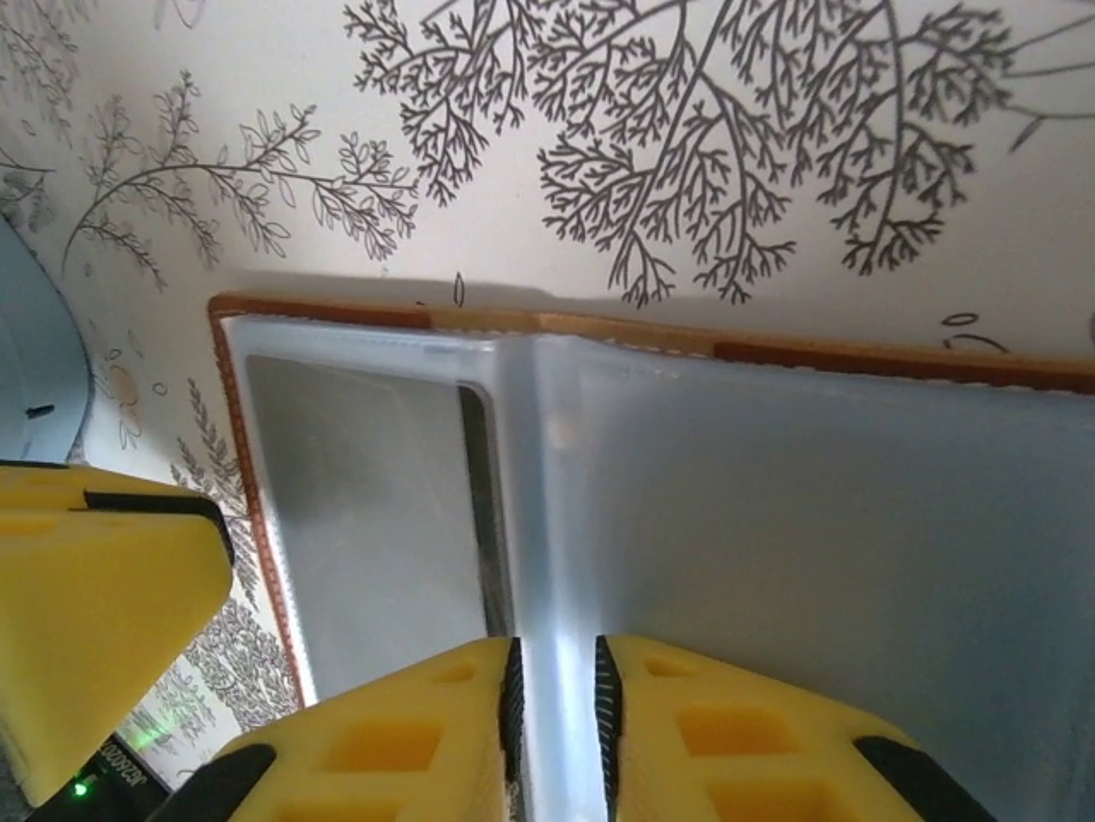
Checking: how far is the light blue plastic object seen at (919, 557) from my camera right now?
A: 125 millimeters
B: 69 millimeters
B

